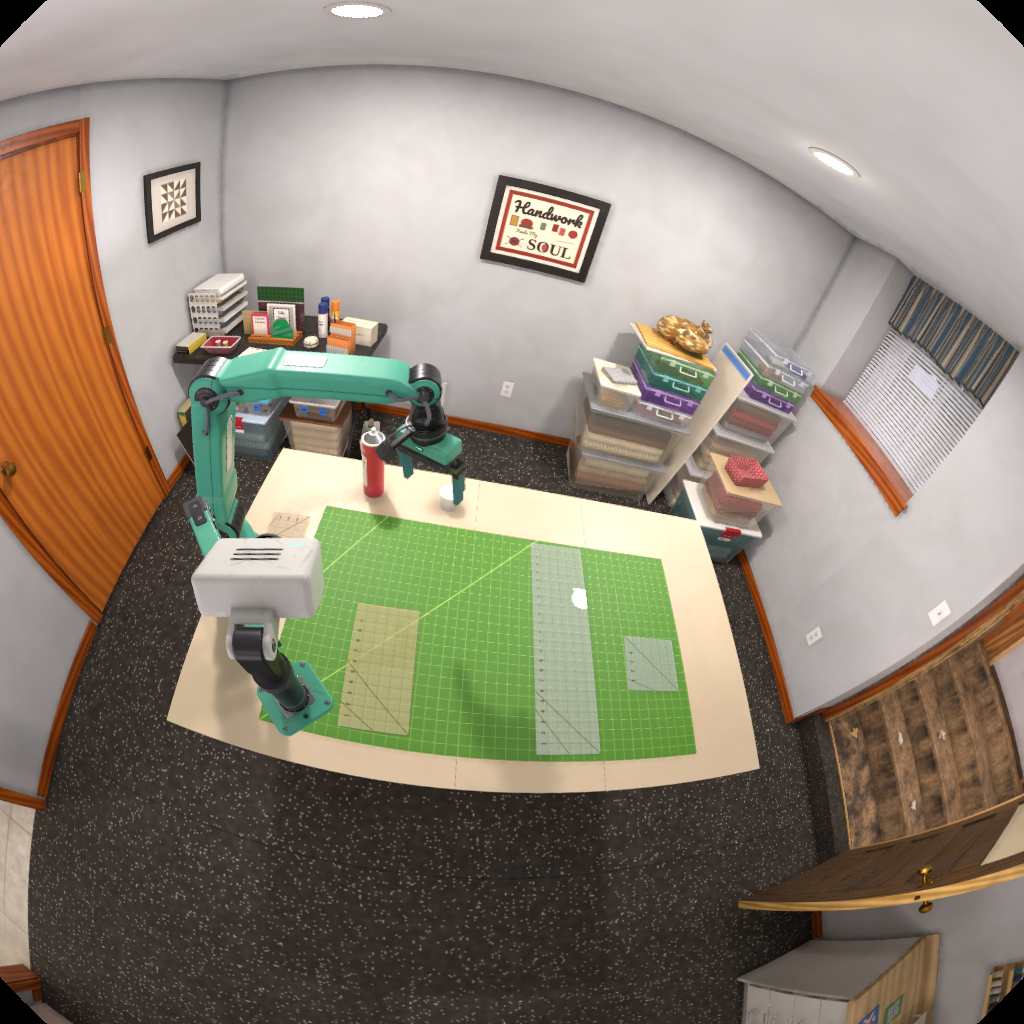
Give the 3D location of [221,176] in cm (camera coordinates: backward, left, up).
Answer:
(-145.6, 171.7, 198.3)

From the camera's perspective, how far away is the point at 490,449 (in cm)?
284.1

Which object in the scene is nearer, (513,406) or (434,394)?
(434,394)

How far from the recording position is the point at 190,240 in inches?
58.60

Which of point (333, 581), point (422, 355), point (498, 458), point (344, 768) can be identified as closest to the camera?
point (344, 768)

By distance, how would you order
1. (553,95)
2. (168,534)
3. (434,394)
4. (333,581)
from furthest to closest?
(168,534) → (553,95) → (333,581) → (434,394)

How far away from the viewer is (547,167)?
1635 millimetres

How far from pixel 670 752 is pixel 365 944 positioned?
4.613 ft

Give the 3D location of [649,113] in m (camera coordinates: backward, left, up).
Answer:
(-1.304, -0.678, 1.966)

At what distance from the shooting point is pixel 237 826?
1.06 m

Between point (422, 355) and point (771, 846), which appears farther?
point (422, 355)

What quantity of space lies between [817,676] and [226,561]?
8.561 feet

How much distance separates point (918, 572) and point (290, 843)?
294.8cm

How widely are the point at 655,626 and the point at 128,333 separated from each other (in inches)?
101.74

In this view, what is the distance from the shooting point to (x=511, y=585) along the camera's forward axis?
1.07m

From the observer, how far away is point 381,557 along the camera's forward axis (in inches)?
40.64

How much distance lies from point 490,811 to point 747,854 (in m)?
1.36

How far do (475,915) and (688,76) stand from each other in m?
2.97

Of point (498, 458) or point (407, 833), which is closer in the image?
point (407, 833)

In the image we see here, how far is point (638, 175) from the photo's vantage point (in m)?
1.63

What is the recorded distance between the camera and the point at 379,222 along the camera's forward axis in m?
1.85

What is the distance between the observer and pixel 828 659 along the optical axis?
1732 mm

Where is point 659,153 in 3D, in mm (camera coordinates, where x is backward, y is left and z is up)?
(-1513, -771, 1874)
